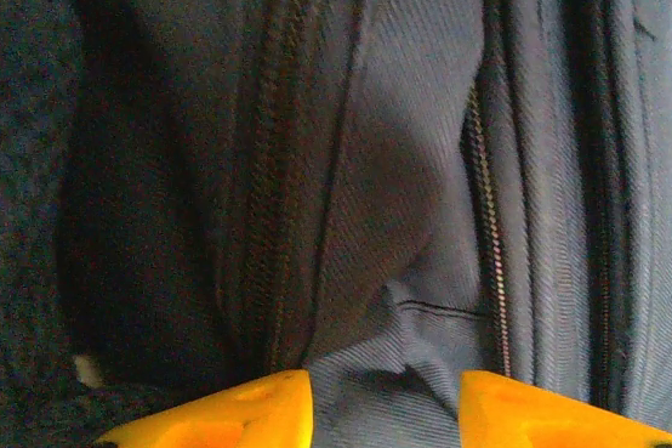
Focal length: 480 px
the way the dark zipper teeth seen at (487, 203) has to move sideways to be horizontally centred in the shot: left.
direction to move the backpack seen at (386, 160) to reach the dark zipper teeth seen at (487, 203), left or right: right
